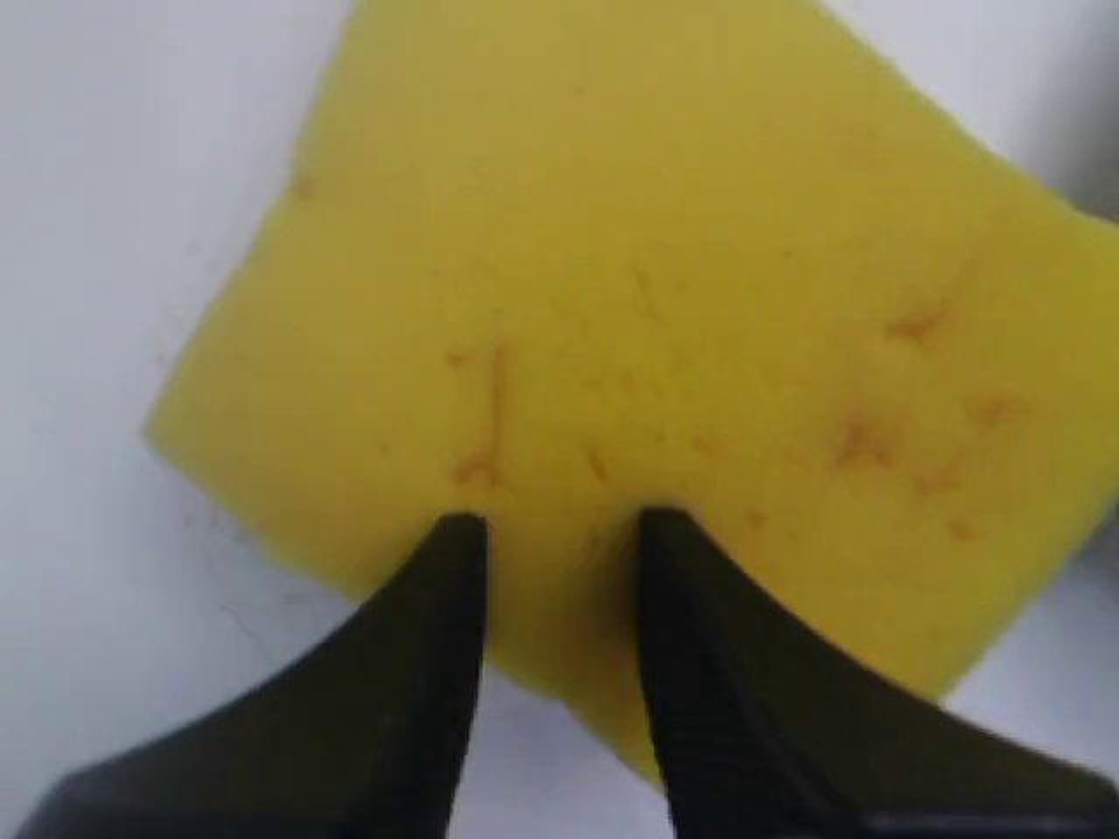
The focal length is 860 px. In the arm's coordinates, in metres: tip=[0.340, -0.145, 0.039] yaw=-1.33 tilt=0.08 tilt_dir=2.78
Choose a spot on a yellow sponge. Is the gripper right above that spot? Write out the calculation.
Yellow sponge: at (597, 261)
Going straight down, the gripper lands at: (571, 541)
Gap right in the image ≈ 0.003 m
Gap up in the image ≈ 0.041 m
Image right, in the arm's axes = (cos(yaw), sin(yaw)) = (cos(-1.33), sin(-1.33)) = (0.238, -0.971)
Image up, in the arm's axes = (-sin(yaw), cos(yaw)) = (0.971, 0.238)
Move = gap right × image right + gap up × image up = 0.003 × (0.238, -0.971) + 0.041 × (0.971, 0.238) = (0.041, 0.007) m
New position = tip + move = (0.340, -0.145) + (0.041, 0.007) = (0.381, -0.138) m
Distance to move = √(0.041² + 0.007²) = 0.042 m
Lined up (within 0.02 m)? 0.042 ≥ 0.02, so no
